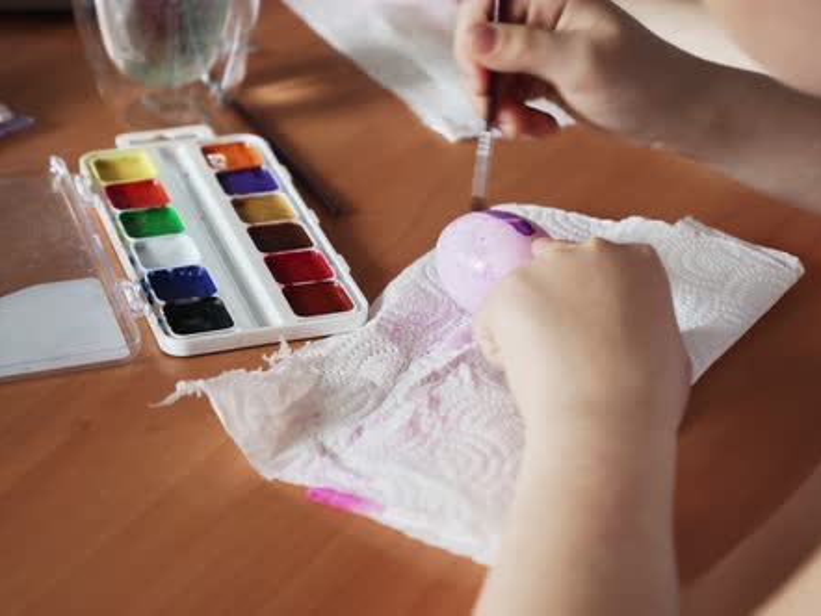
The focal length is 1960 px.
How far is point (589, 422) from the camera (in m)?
0.704
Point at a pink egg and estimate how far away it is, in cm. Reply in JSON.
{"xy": [482, 253], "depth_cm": 81.1}
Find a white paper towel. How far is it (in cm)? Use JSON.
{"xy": [443, 390], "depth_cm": 77.4}
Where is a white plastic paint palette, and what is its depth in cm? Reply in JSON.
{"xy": [218, 242], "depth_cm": 85.3}
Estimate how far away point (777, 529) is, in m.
0.733
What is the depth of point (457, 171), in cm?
93.5
